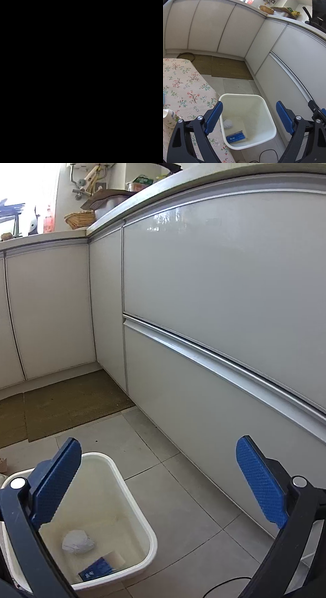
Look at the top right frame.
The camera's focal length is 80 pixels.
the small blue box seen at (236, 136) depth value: 0.337 meters.
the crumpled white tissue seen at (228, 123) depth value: 0.416 meters.
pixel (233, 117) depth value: 0.465 meters.
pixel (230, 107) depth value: 0.365 meters.
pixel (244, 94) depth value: 0.713 meters.
